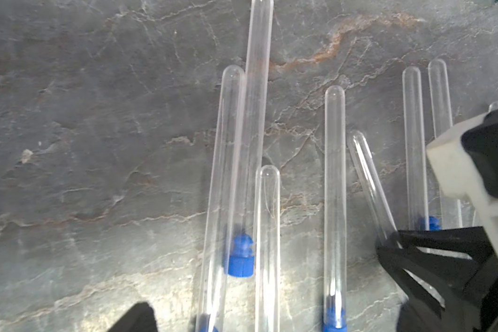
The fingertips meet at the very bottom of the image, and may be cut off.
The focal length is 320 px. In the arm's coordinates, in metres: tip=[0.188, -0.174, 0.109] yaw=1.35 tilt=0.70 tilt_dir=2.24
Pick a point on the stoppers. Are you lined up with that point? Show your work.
Stoppers: pixel (333, 330)
Going straight down, the gripper lands at: (192, 247)
Error right in the image ≈ 0.089 m
Error up in the image ≈ -0.058 m
Image right, in the arm's axes = (cos(yaw), sin(yaw)) = (cos(1.35), sin(1.35)) = (0.219, 0.976)
Image up, in the arm's axes = (-sin(yaw), cos(yaw)) = (-0.976, 0.219)
Move = error right × image right + error up × image up = 0.089 × (0.219, 0.976) + (-0.058) × (-0.976, 0.219) = (0.076, 0.074) m
Target = tip + move = (0.188, -0.174) + (0.076, 0.074) = (0.264, -0.100) m
Distance to move = √(0.076² + 0.074²) = 0.106 m
Lined up (within 0.02 m)? 0.106 ≥ 0.02, so no
